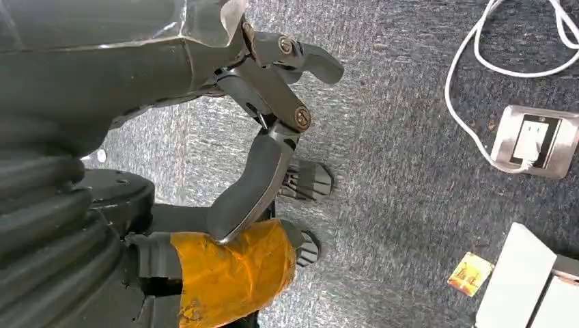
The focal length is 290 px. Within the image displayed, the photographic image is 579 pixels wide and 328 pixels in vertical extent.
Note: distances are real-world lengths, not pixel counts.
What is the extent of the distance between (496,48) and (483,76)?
0.175 ft

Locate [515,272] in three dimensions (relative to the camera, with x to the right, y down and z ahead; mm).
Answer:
(387, 188, 508)

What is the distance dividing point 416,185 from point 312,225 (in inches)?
10.41

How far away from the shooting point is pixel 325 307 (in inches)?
29.45

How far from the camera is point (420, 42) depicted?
0.586 m

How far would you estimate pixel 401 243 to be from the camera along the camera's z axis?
2.129ft

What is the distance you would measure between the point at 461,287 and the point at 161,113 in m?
0.917

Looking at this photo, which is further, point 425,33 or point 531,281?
point 425,33

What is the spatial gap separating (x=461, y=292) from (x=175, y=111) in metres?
0.872

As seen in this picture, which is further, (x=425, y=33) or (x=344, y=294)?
(x=344, y=294)

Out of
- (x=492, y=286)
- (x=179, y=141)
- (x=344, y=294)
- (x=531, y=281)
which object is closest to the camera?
(x=531, y=281)

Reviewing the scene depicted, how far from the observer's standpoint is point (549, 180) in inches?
20.72

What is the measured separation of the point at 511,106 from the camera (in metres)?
0.535

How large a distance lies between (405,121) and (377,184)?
0.488 ft

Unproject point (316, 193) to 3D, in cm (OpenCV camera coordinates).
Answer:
(5.3, 6.6, 70.7)

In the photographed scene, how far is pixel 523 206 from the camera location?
21.54 inches

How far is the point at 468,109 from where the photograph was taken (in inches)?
22.24

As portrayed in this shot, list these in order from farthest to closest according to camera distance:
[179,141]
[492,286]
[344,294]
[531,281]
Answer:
[179,141]
[344,294]
[492,286]
[531,281]

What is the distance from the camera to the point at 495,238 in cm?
57.3

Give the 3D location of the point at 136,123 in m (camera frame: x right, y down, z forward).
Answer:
(-0.521, -0.139, 0.956)

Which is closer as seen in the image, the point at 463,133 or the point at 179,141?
the point at 463,133

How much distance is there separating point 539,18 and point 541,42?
0.041m

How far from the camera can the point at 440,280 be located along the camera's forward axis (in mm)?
625
